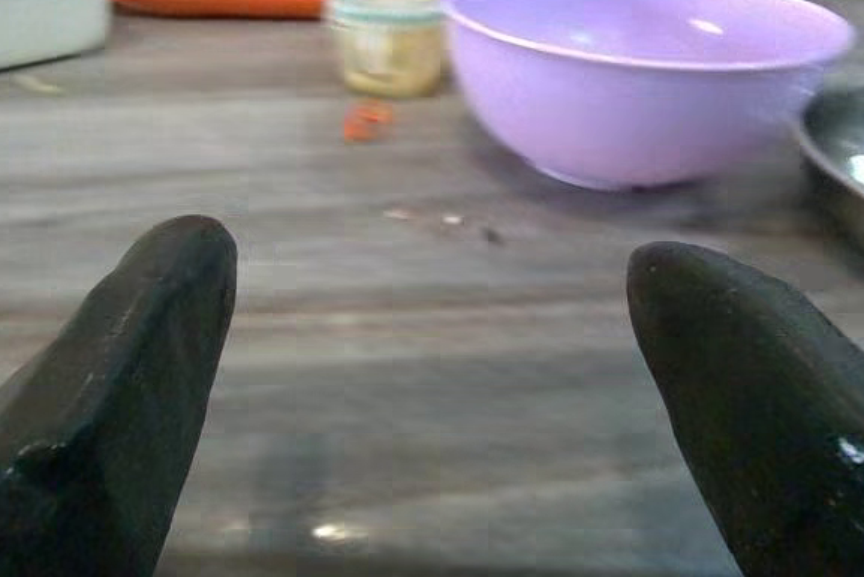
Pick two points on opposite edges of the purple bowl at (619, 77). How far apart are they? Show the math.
True size ≈ 12.0 cm
Edge pixels: (457, 77), (822, 77)
Size in the image = 822 − 457 = 365 px
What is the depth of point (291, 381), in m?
0.161
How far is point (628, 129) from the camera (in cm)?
19.8
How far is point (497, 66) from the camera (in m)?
0.209
